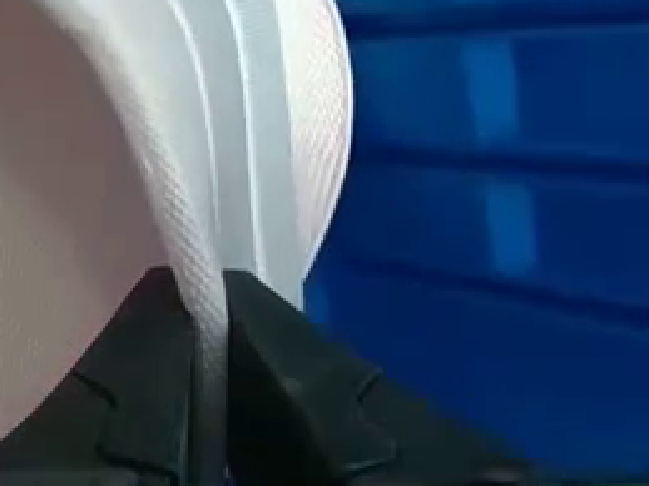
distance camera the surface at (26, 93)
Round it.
5 inches.
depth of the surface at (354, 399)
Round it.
3 inches or so.
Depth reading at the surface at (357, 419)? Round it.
3 inches, roughly.
